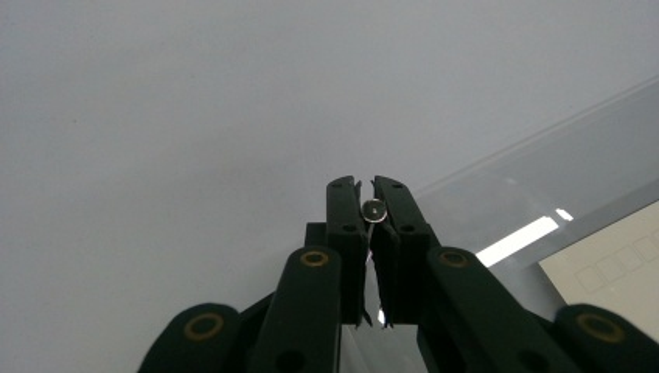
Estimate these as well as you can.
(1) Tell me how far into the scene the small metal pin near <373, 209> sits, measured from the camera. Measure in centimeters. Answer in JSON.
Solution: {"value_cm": 9.2}
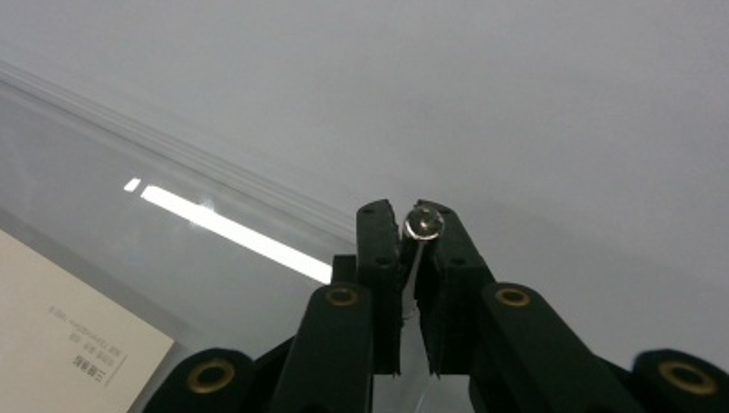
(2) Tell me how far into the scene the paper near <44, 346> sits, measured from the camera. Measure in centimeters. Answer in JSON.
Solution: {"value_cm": 12.2}
